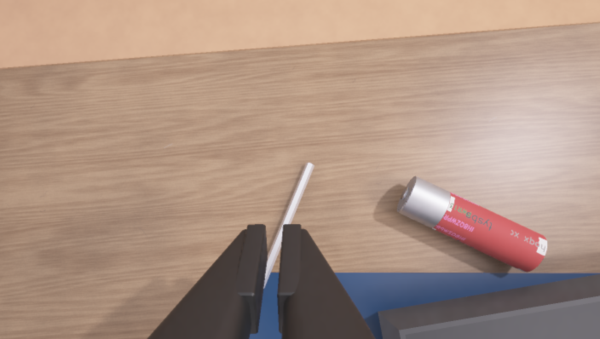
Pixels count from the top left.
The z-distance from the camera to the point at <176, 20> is 90.7 cm.
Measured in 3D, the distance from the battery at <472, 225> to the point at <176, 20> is 90.6 cm.
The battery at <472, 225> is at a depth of 18.0 cm.
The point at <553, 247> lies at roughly 19.9 cm from the camera.
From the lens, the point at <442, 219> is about 18.2 cm away.
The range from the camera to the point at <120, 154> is 20.8 cm.
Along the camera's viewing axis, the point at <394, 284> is 19.4 cm out.
